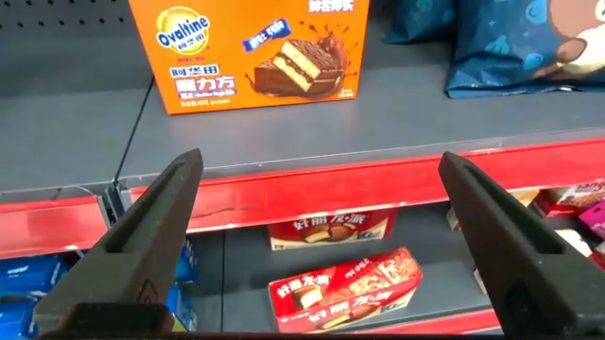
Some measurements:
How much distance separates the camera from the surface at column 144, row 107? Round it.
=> 12 inches
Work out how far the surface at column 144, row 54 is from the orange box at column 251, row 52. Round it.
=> 8 inches
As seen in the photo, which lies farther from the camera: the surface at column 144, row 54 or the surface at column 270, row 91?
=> the surface at column 144, row 54
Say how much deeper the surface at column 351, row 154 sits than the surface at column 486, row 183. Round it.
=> 6 inches
